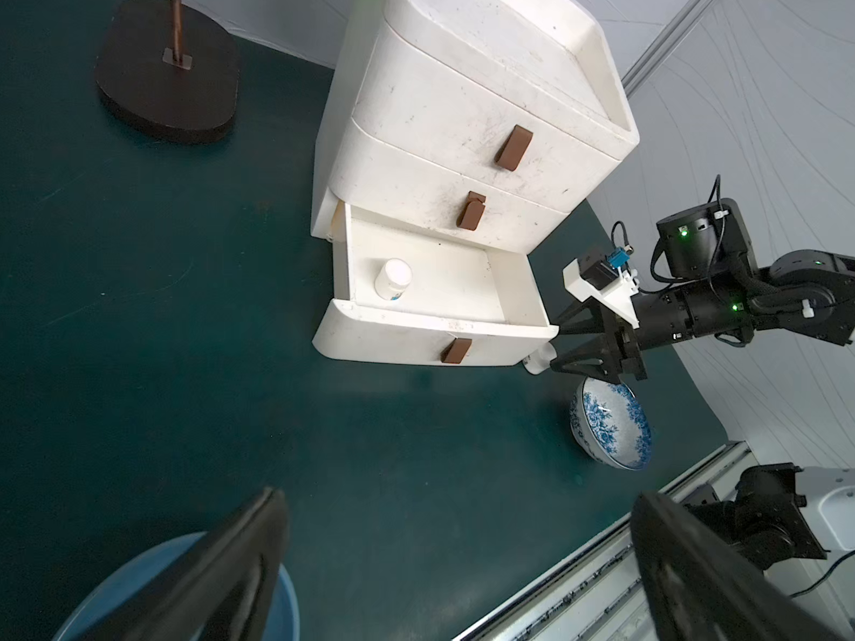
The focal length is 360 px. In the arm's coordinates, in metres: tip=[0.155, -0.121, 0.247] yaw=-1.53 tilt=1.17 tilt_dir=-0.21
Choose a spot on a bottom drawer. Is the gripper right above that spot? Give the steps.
Bottom drawer: pixel (471, 296)
Spot straight below the gripper: (294, 563)
Error right in the image: about 0.154 m
Error up in the image: about 0.286 m
Image right, in the arm's axes = (cos(yaw), sin(yaw)) = (cos(-1.53), sin(-1.53)) = (0.041, -0.999)
Image up, in the arm's axes = (-sin(yaw), cos(yaw)) = (0.999, 0.041)
Move = error right * image right + error up * image up = 0.154 * (0.041, -0.999) + 0.286 * (0.999, 0.041) = (0.292, -0.142) m
Target = tip + move = (0.155, -0.121) + (0.292, -0.142) = (0.447, -0.263) m
Distance to move = sqrt(0.292^2 + (-0.142)^2) = 0.325 m
Lined up (within 0.02 m)? 0.325 >= 0.02, so no
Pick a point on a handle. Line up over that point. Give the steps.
Handle: pixel (510, 154)
Spot straight below the gripper: (294, 563)
Error right in the image: about 0.081 m
Error up in the image: about 0.282 m
Image right, in the arm's axes = (cos(yaw), sin(yaw)) = (cos(-1.53), sin(-1.53)) = (0.041, -0.999)
Image up, in the arm's axes = (-sin(yaw), cos(yaw)) = (0.999, 0.041)
Move = error right * image right + error up * image up = 0.081 * (0.041, -0.999) + 0.282 * (0.999, 0.041) = (0.285, -0.069) m
Target = tip + move = (0.155, -0.121) + (0.285, -0.069) = (0.440, -0.190) m
Distance to move = sqrt(0.285^2 + (-0.069)^2) = 0.293 m
Lined up to begin with (within 0.02 m)? 0.293 >= 0.02, so no
